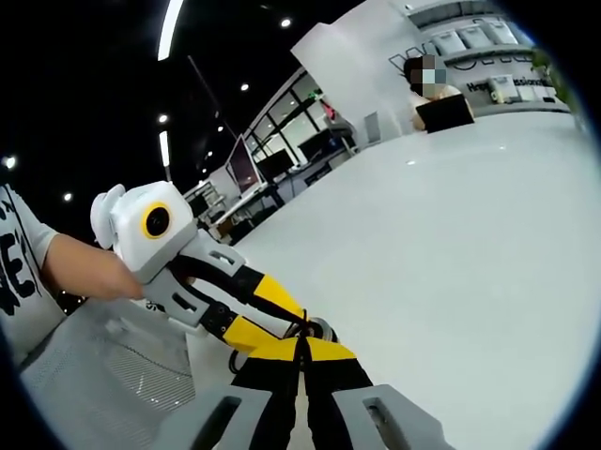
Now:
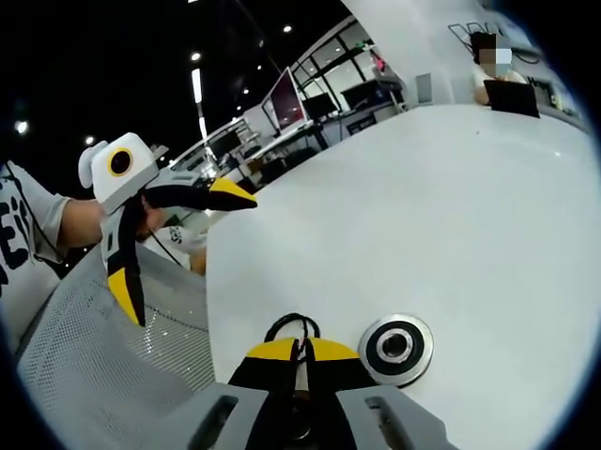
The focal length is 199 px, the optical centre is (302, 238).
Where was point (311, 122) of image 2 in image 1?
[265, 184]
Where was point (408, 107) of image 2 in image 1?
[360, 149]
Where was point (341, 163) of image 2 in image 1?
[291, 219]
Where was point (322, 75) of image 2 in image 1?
[279, 131]
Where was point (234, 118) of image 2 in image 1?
[200, 181]
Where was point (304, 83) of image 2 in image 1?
[263, 141]
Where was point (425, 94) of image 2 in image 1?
[374, 132]
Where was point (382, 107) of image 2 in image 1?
[336, 154]
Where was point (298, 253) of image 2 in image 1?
hidden
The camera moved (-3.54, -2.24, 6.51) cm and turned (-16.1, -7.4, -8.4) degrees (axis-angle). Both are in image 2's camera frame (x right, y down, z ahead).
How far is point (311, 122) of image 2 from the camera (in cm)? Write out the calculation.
Match in image 1: (265, 184)
Lens distortion: too large to triangulate
Depth by eye ≈ 60.5 cm
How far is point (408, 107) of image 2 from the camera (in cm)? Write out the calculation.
Match in image 1: (360, 149)
Lens distortion: too large to triangulate
Depth by eye ≈ 160.1 cm
